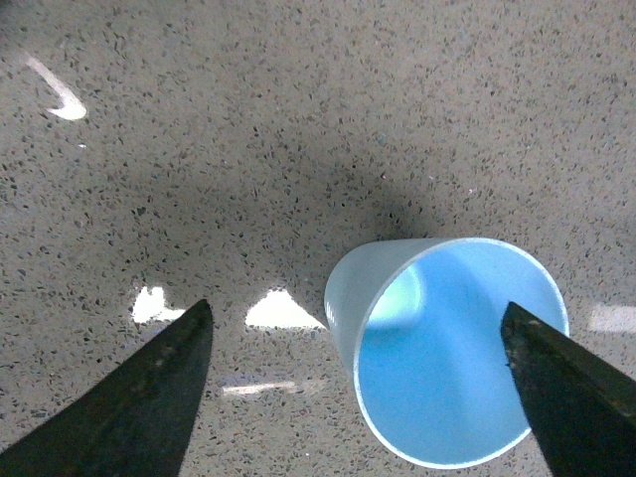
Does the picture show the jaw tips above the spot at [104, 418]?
Yes.

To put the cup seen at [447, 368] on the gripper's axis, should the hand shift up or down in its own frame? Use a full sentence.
For pointing at the cup seen at [447, 368], the required vertical shift in the tool frame is down.

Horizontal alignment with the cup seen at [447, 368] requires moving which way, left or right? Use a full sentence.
From the hand's current position, the cup seen at [447, 368] is to the right.

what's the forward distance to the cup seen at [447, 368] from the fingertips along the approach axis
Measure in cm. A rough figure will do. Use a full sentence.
To be level with the cup seen at [447, 368], the gripper must still advance 4 cm.

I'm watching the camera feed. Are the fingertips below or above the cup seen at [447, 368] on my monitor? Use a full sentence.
The fingertips appear above the cup seen at [447, 368] in the image.

